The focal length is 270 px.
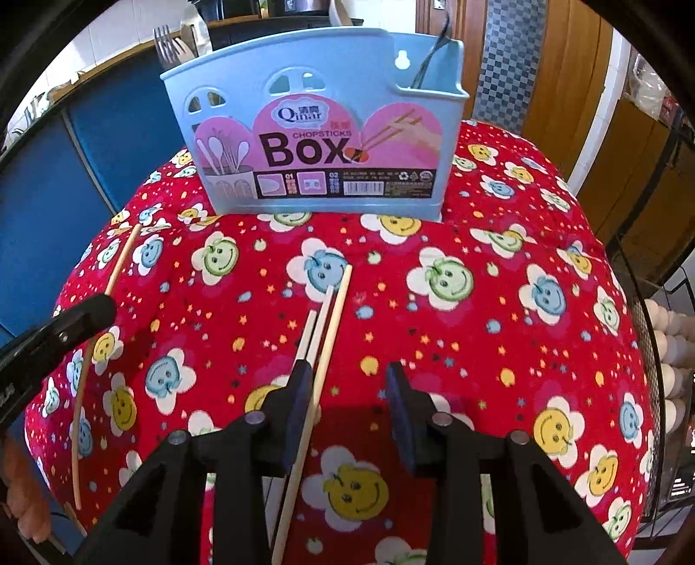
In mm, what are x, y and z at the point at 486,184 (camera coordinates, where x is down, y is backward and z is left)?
(-120, -226, -141)

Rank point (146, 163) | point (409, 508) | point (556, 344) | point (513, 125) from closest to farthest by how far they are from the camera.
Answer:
point (409, 508) → point (556, 344) → point (146, 163) → point (513, 125)

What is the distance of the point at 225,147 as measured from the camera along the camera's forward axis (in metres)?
0.14

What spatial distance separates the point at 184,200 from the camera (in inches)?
9.23

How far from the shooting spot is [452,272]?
0.492ft

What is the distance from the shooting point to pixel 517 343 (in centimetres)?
12.8

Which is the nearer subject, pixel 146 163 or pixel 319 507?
pixel 319 507

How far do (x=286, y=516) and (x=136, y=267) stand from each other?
210 mm

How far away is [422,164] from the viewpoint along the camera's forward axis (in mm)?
147

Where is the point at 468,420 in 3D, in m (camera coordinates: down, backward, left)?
(0.057, -0.109, -0.057)

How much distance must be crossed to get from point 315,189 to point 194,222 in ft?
0.38

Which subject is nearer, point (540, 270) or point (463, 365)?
point (463, 365)

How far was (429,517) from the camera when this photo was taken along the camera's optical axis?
0.09 m

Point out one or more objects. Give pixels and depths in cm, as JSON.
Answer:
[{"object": "red cloth", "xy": [499, 304], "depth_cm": 14.0}, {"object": "box", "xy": [312, 125], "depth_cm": 12.6}]

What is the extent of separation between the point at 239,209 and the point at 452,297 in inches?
6.55

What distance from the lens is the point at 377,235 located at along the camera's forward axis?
0.547 feet

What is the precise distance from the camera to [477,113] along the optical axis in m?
0.90

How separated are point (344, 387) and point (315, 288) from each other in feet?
0.20
